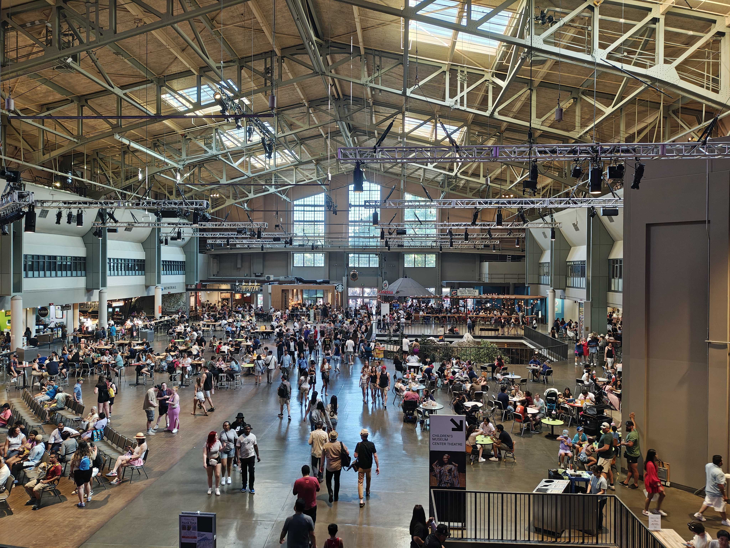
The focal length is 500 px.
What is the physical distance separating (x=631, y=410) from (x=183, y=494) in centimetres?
805

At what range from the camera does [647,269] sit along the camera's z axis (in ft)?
30.4

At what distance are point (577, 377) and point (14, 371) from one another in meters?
18.8

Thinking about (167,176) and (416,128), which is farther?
(167,176)

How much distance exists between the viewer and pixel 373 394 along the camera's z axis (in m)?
14.1

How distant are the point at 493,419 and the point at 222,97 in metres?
11.4

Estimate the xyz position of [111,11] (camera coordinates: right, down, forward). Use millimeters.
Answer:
(-5538, -5721, 11000)

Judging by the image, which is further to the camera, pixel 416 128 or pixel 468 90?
pixel 416 128

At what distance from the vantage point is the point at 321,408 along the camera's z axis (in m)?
9.85

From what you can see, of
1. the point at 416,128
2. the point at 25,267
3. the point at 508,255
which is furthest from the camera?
the point at 508,255

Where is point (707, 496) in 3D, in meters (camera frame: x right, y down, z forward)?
(4.83, 3.13, 7.10)

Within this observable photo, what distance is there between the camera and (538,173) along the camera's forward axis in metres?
15.4

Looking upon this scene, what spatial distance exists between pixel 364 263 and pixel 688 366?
3561cm

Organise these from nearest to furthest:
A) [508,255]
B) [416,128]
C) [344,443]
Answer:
[344,443] → [416,128] → [508,255]

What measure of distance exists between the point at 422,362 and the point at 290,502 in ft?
35.3

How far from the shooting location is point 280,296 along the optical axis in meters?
38.1

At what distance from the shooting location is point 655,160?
9.34 m

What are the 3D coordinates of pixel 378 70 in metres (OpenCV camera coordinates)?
(0.46, -7.07, 17.55)

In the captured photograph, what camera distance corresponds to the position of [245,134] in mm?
24219

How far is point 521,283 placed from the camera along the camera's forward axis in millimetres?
38125

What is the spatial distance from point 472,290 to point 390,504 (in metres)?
23.7

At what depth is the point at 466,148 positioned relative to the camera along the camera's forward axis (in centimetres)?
1164
